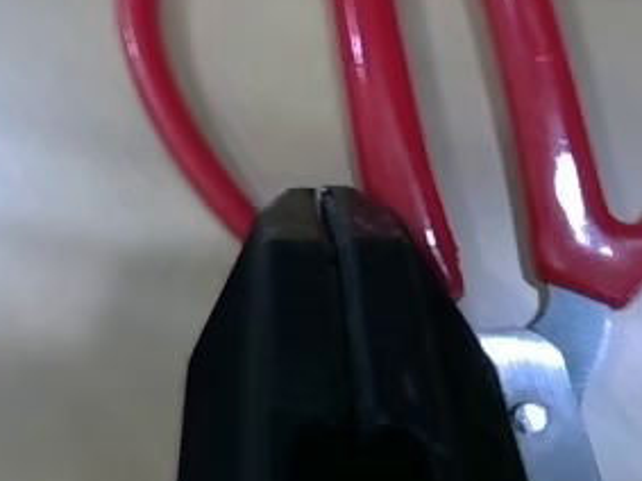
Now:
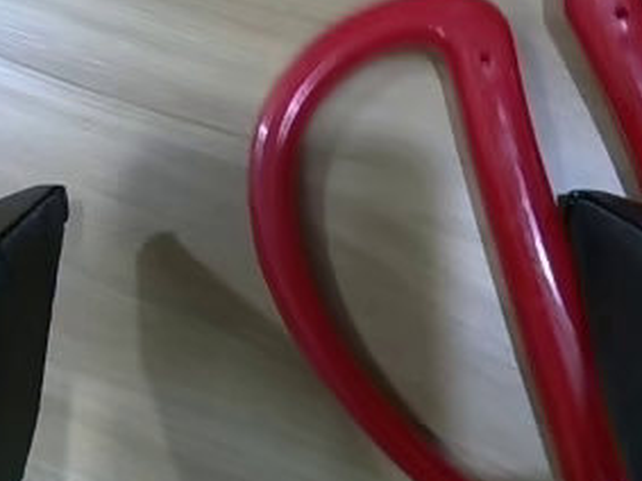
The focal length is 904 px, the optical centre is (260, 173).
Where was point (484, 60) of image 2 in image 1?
moved
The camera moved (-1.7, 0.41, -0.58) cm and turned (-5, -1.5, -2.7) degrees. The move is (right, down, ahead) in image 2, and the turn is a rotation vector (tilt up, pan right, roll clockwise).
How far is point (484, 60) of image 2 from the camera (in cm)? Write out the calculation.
In image 1: it moved, so can't triangulate
Depth: about 12.7 cm
